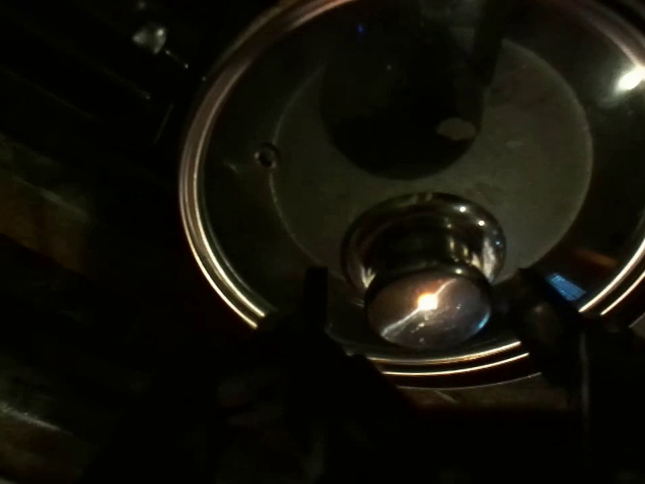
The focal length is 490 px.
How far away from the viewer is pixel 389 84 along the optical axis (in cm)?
19.3

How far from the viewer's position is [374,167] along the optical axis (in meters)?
0.221

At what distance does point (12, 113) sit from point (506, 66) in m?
0.226

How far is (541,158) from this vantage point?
0.212m

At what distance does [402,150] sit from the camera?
21.5 cm

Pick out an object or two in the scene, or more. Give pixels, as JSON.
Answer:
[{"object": "knob", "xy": [428, 312]}]

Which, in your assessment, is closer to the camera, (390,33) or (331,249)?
(390,33)

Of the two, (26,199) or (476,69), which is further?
(26,199)

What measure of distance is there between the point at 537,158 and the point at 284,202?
0.112 metres

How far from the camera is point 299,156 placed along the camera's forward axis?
21.5 cm

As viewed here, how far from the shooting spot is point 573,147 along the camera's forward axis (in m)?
0.207

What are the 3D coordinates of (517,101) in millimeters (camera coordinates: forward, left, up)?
(196, -78, 56)

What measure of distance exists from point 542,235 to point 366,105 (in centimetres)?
10.9

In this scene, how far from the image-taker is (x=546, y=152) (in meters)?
0.210

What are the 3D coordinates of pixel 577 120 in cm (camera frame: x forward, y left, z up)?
(19.9, -10.3, 4.9)

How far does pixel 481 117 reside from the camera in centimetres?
20.3

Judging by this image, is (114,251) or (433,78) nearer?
(433,78)

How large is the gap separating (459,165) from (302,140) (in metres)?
0.070
